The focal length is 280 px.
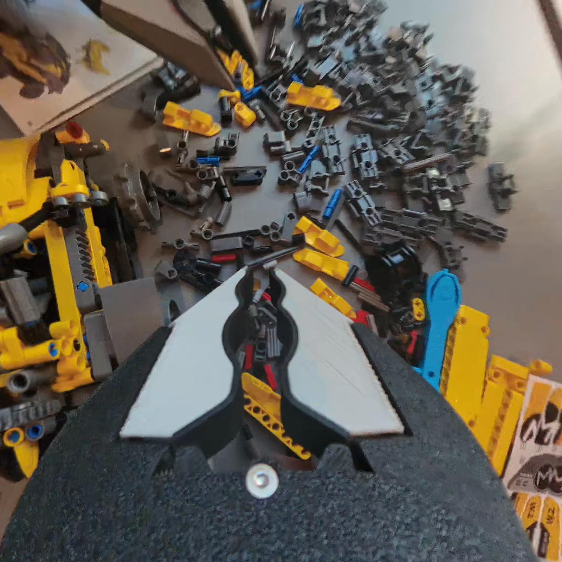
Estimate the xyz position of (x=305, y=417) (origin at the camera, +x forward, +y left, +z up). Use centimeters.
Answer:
(6.7, -0.6, -3.4)

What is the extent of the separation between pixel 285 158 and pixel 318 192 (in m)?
0.03

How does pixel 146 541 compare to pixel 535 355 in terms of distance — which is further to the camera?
pixel 535 355

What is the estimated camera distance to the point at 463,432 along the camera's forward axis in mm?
65

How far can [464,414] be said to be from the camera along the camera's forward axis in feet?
0.59

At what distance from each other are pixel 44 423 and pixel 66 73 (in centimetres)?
22.8

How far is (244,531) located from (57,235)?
0.473 ft

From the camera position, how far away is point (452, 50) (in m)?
0.26

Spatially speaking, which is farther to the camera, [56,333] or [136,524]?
[56,333]

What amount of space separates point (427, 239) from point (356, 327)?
0.505ft

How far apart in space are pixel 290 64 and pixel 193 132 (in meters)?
0.09

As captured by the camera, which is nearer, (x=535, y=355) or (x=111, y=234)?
(x=111, y=234)

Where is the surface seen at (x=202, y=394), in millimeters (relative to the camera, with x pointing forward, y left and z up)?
(69, 20, -29)

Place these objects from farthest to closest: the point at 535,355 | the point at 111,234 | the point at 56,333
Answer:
the point at 535,355
the point at 111,234
the point at 56,333

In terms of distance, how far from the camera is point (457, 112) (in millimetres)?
238

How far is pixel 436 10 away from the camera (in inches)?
10.35

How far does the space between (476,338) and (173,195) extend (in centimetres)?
22.8

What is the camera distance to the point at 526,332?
220mm

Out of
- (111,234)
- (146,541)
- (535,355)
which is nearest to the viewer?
(146,541)

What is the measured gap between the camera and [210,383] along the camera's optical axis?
72 mm

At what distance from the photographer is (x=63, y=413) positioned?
0.394ft

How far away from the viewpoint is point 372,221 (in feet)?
0.68

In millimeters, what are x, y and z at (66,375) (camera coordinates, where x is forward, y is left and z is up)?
(117, 95, -42)
